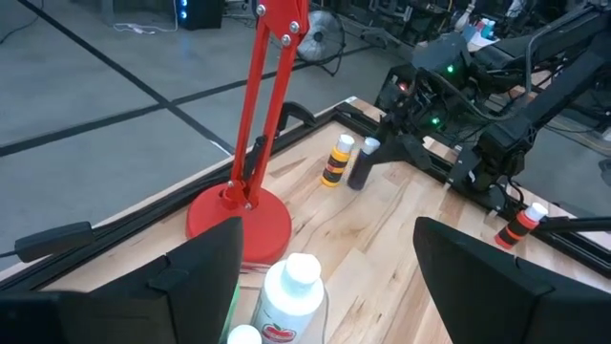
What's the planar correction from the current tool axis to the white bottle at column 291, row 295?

left by 23 mm and down by 112 mm

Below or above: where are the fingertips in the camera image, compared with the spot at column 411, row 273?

above

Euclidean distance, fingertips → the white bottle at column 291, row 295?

148 mm

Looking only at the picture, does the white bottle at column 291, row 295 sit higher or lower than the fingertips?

lower

